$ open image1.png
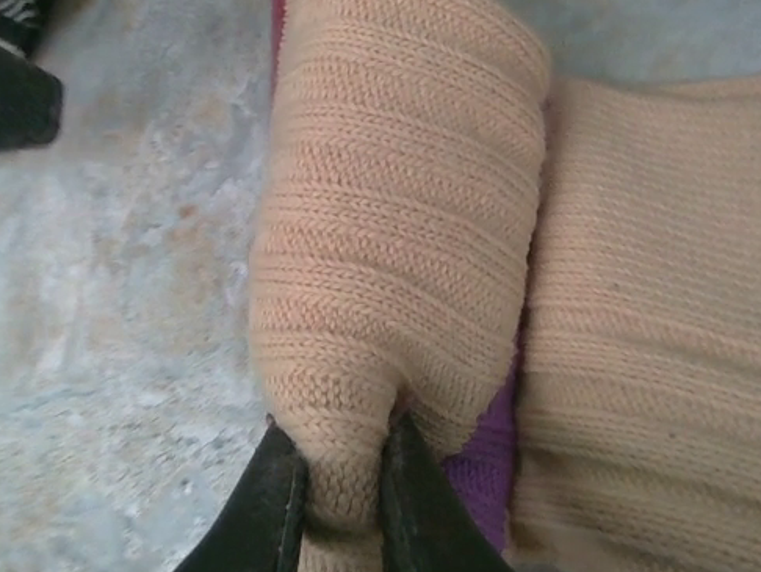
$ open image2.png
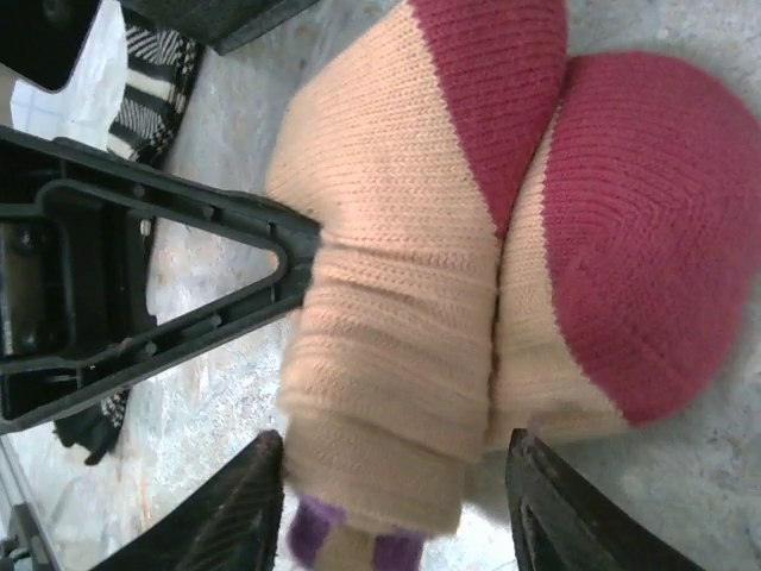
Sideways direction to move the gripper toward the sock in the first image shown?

right

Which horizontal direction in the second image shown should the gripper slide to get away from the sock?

left

